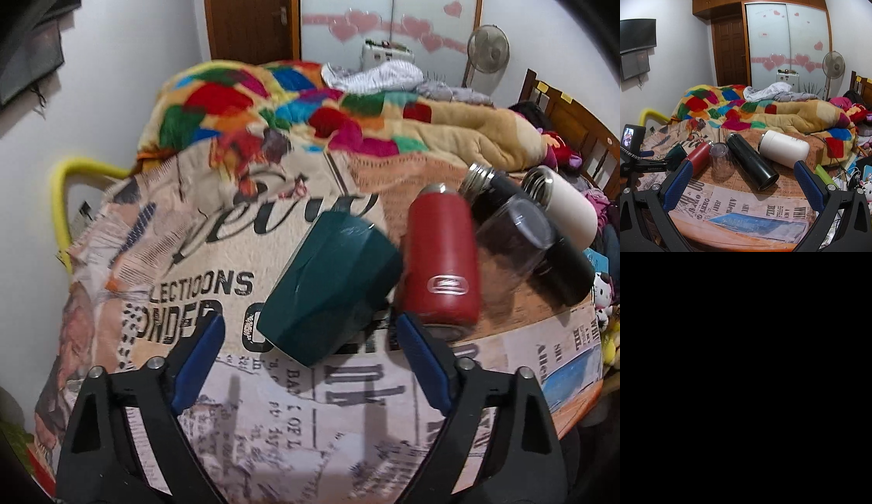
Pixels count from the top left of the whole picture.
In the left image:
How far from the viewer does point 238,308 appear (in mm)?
185

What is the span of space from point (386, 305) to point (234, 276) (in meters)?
0.13

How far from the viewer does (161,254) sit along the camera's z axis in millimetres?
327

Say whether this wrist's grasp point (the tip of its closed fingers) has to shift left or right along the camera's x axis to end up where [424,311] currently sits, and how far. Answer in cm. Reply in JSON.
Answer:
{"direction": "right", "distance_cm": 6.6}

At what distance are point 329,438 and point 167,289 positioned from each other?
0.726 feet

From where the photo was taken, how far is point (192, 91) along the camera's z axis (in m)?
0.45

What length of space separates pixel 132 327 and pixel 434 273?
320 mm

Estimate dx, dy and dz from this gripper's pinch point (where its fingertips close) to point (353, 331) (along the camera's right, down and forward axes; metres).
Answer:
(0.026, 0.016, 0.009)

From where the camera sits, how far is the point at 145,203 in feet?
1.34

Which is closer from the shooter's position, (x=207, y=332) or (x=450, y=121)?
(x=207, y=332)

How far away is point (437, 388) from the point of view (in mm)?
63

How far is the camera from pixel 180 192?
41.7 centimetres

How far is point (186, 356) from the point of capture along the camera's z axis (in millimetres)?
71

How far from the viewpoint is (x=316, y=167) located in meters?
0.39

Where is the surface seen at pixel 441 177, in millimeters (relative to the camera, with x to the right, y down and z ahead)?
(248, -137, 390)

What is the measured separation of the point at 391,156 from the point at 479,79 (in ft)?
6.45

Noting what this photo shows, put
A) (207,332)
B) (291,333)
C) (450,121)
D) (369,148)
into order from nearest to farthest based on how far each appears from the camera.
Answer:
(207,332)
(291,333)
(369,148)
(450,121)

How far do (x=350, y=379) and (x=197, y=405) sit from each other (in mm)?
119

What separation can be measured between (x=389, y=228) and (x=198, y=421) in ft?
0.78

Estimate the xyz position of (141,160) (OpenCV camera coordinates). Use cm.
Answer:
(-48.4, -25.3, 51.7)

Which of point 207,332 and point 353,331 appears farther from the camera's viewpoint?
point 353,331

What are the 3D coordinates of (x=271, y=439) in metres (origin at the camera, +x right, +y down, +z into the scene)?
(-0.027, 0.133, 0.126)

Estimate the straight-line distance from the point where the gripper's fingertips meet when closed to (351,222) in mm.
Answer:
55

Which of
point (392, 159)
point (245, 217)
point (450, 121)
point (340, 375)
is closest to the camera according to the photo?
point (340, 375)

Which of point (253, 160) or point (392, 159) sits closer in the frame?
point (253, 160)

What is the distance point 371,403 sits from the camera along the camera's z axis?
0.14 m

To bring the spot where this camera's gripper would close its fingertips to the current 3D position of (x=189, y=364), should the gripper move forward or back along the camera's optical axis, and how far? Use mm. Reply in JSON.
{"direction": "back", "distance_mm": 62}
